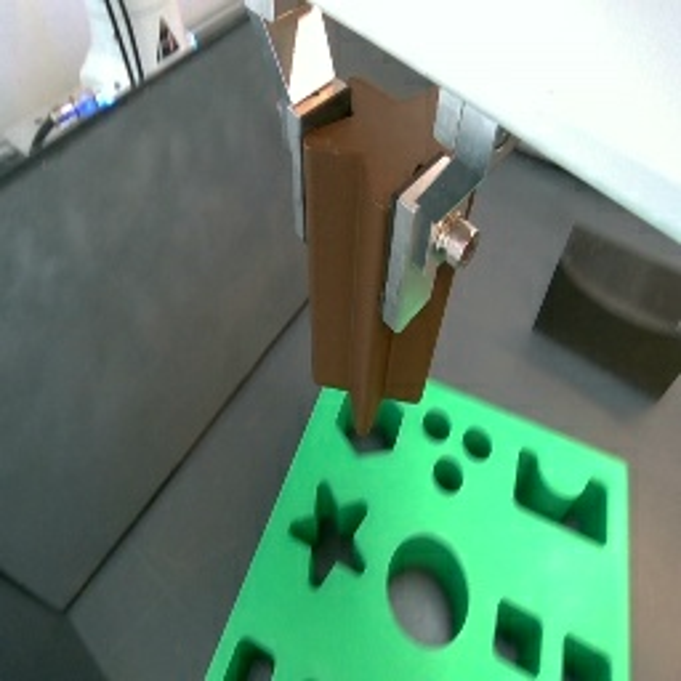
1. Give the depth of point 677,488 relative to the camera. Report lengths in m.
It's about 0.345 m away.
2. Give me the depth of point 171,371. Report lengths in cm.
About 36.8 cm.
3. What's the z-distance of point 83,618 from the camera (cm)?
The camera is 31.3 cm from point 83,618.
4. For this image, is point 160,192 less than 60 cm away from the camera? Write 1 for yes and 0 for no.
1
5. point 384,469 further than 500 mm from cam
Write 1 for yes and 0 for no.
0
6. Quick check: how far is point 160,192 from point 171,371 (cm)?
~12.0 cm
